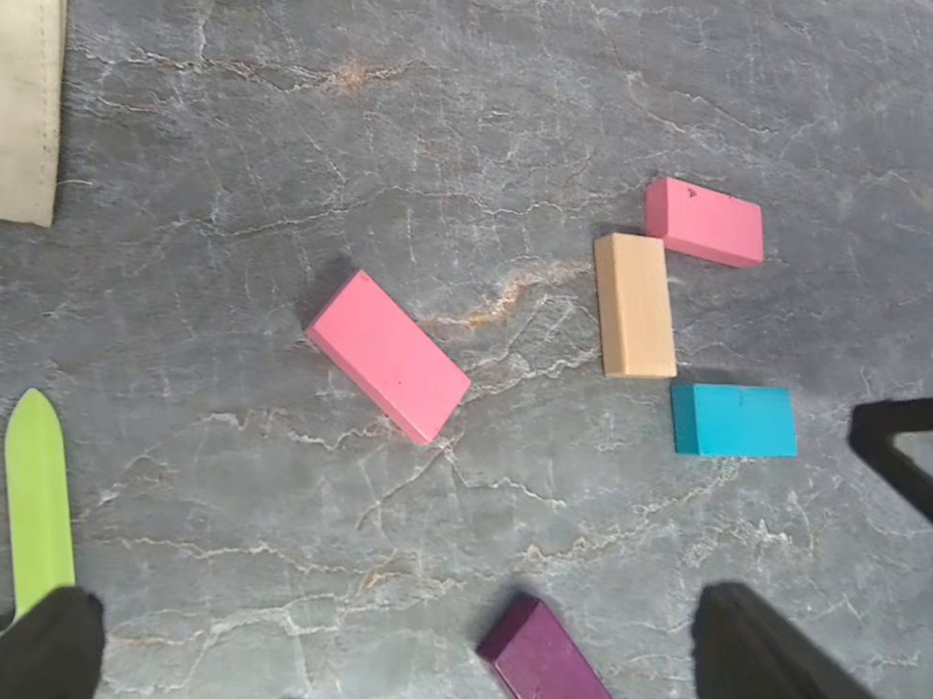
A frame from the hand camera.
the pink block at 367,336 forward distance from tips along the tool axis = 0.14 m
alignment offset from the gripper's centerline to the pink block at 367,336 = left 0.01 m; down 0.05 m
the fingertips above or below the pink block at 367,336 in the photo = below
